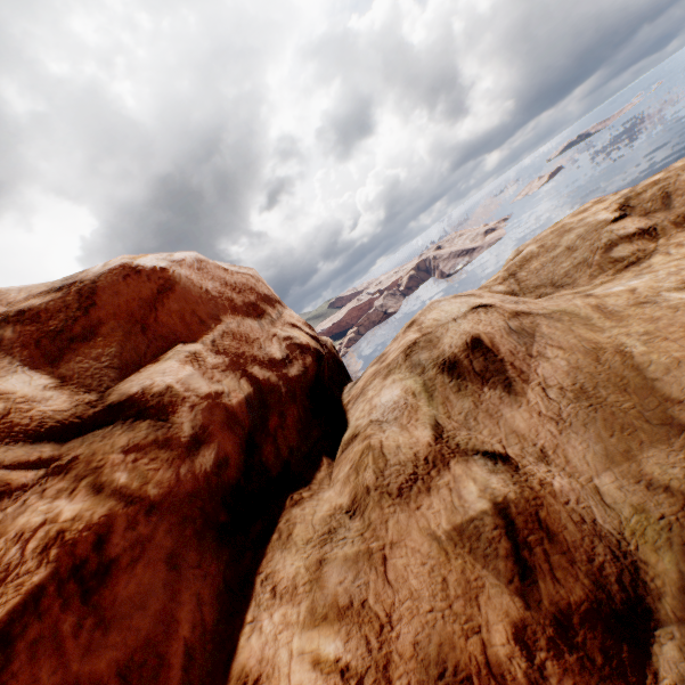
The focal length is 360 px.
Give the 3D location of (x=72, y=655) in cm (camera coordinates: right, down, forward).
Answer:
(-150, 174, 196)

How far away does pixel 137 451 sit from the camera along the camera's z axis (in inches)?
108

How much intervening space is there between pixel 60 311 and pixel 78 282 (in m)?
0.60

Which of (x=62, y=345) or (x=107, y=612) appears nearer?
(x=107, y=612)

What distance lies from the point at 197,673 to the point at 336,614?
915 mm

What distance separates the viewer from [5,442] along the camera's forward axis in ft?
9.03

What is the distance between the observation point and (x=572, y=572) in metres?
2.61

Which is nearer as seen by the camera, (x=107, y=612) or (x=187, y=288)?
(x=107, y=612)

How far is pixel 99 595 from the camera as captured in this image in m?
2.15

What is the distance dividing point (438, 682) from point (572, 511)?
1640 mm

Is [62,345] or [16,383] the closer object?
[16,383]

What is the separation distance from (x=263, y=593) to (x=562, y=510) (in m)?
2.41

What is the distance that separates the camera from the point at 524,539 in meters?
2.78

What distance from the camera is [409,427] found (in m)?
4.02

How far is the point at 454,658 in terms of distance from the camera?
2274 millimetres

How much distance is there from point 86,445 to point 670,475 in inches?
178

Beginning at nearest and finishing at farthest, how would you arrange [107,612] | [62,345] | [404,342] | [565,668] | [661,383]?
[107,612] → [565,668] → [661,383] → [62,345] → [404,342]

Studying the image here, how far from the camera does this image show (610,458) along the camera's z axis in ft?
10.4

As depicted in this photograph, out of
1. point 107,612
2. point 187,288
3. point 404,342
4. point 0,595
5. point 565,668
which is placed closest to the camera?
point 0,595

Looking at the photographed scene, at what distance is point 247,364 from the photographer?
4.29m

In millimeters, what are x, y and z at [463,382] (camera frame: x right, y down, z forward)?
(1448, 489, 4420)

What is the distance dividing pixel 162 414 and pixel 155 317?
5.32 ft

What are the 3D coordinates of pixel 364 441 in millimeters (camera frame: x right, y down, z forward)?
(221, 1049, 3822)
